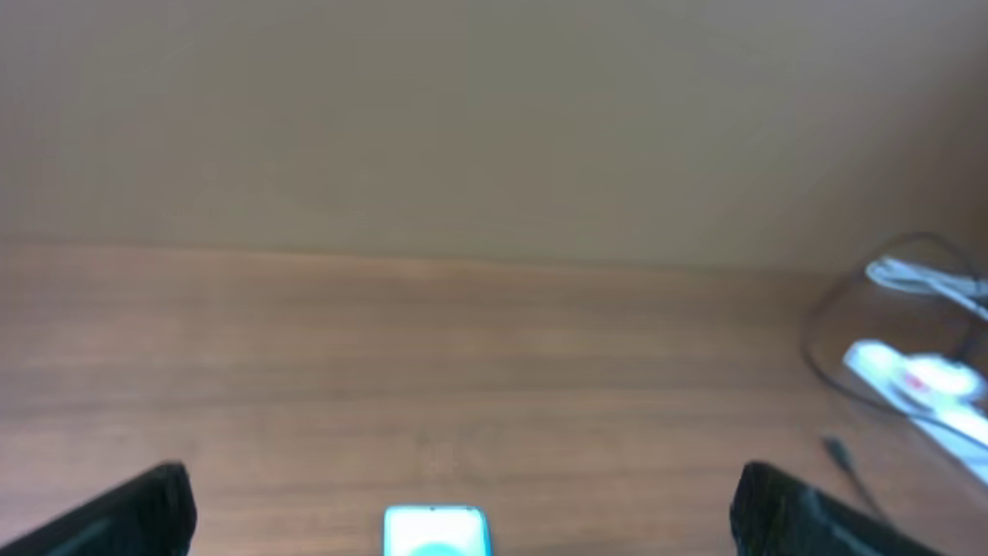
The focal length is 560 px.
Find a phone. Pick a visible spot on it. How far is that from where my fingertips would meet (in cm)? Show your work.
Where the fingertips would meet: pixel (462, 491), depth ≈ 9.5 cm
Phone: pixel (438, 553), depth ≈ 36.1 cm
Ahead = object depth − fingertip depth = 36.1 − 9.5 = 26.6 cm
Right of the fingertips ≈ -1.8 cm
Down from the fingertips ≈ 13.5 cm
Total distance = √(ahead² + right² + down²) = √(26.6² + (-1.8)² + 13.5²) = 29.9 cm
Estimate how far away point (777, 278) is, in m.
0.792
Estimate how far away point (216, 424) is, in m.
0.428
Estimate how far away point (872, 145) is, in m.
0.712
